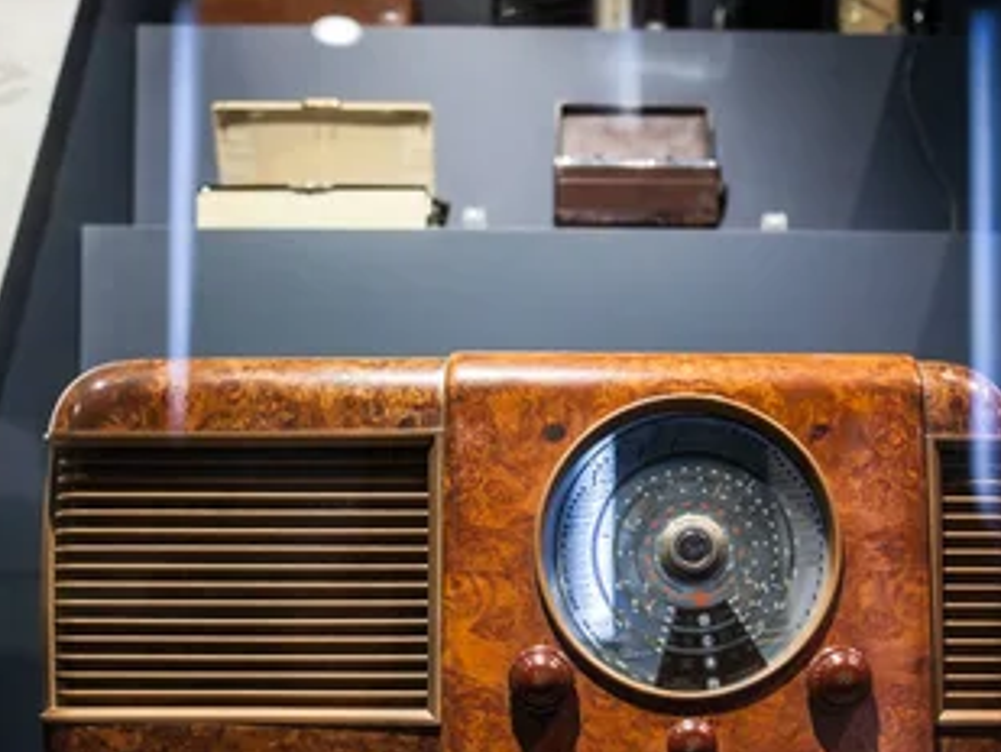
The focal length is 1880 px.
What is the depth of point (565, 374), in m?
0.55
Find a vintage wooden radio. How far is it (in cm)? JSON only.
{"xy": [539, 607], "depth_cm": 53.5}
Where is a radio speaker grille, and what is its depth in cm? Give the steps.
Position in the image: (244, 578)
Edge pixels: (53, 575), (432, 581)
Span in pixels = sqrt((432 - 53)^2 + (581 - 575)^2) = 379 px
Actual span: about 10.9 cm
Distance = focal length * actual span / span in pixels = 1880 * 10.9 / 379 = 54.1 cm
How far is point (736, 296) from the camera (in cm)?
72.4
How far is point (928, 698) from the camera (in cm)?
53.4
